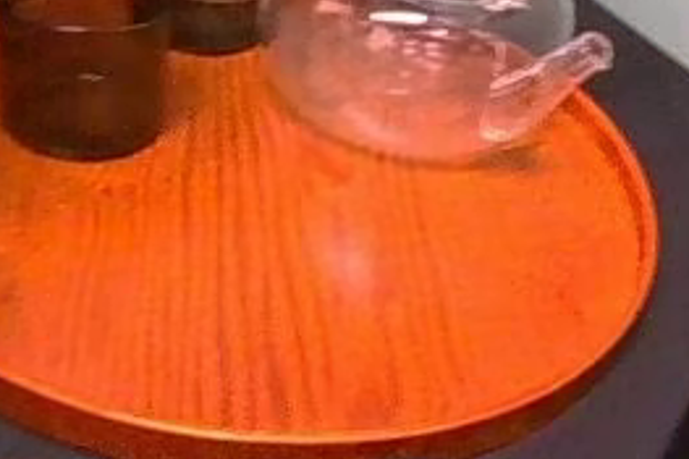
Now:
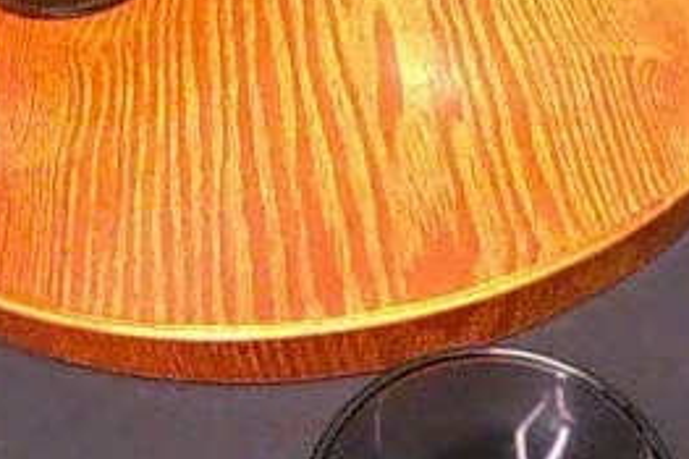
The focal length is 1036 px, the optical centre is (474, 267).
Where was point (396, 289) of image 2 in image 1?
[336, 419]
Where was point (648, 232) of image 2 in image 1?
[534, 407]
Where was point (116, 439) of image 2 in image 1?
out of view
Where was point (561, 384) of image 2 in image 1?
out of view
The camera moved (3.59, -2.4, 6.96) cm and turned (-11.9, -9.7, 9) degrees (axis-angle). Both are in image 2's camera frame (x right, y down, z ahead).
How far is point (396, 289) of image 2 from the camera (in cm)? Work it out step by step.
Same point in image 1: (336, 419)
Lens distortion: small
Without the rotation = (336, 419) rotated by (11.9, 9.7, -9) degrees = (521, 208)
Shift in x = 521 - 396 = 125 px
Pixels from centre = 521 - 474 = 47 px
Depth = (focal length * move right - pixels from centre * move ahead) / shift = (1036 * 3.59 - 47 * 6.96) / 125 = (3719.24 - 327.12) / 125 = 3392.12 / 125 = 27.1 cm
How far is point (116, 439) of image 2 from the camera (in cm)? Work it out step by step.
Same point in image 1: out of view, so can't triangulate
Depth: about 24.8 cm
